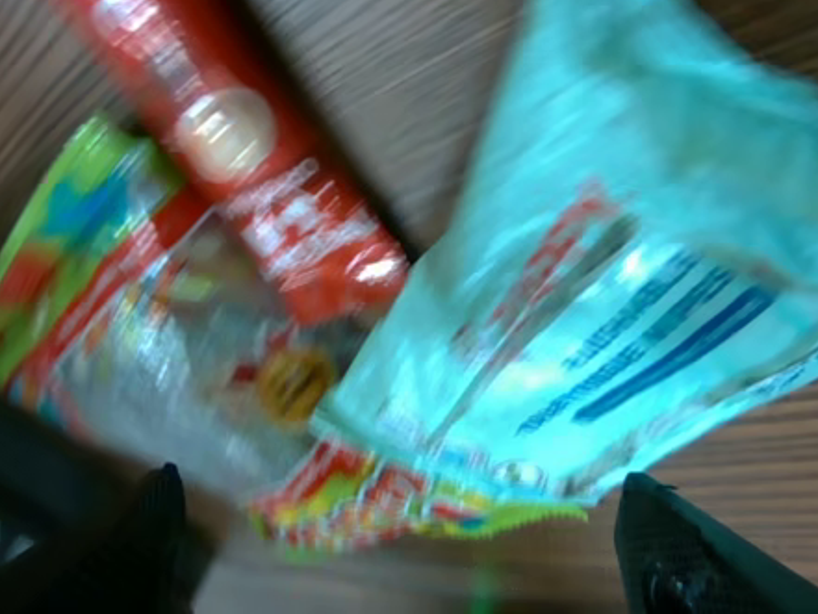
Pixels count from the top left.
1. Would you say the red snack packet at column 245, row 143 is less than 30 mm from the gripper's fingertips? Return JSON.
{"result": false}
